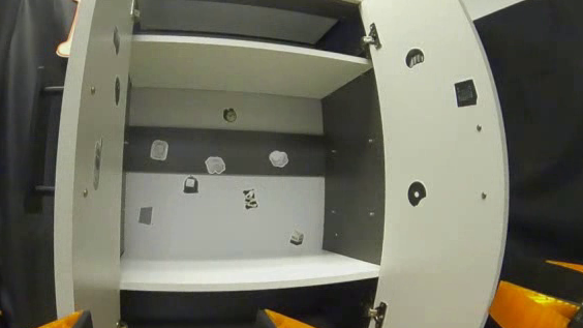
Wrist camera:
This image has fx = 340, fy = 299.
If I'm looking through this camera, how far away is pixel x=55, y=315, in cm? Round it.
Approx. 67 centimeters
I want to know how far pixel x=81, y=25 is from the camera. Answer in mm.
Approx. 207 millimeters
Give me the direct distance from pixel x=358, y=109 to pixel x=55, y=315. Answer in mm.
Approx. 1008 millimeters
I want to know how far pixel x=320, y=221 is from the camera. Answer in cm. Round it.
Approx. 82 centimeters
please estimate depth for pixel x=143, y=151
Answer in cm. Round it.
Approx. 67 centimeters
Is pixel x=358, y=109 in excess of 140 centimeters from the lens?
No
